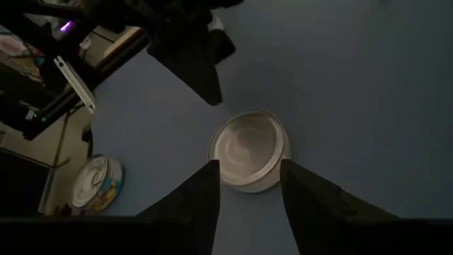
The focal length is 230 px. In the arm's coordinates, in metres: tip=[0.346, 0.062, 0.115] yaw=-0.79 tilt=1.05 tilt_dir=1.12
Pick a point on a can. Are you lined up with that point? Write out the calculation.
Can: at (249, 150)
Going straight down, the gripper lands at: (315, 221)
Error right in the image: about -0.043 m
Error up in the image: about 0.067 m
Image right, in the arm's axes = (cos(yaw), sin(yaw)) = (cos(-0.79), sin(-0.79)) = (0.704, -0.710)
Image up, in the arm's axes = (-sin(yaw), cos(yaw)) = (0.710, 0.704)
Move = error right * image right + error up * image up = -0.043 * (0.704, -0.710) + 0.067 * (0.710, 0.704) = (0.017, 0.078) m
Target = tip + move = (0.346, 0.062) + (0.017, 0.078) = (0.363, 0.140) m
Distance to move = sqrt(0.017^2 + 0.078^2) = 0.080 m
Lined up (within 0.02 m)? 0.080 >= 0.02, so no
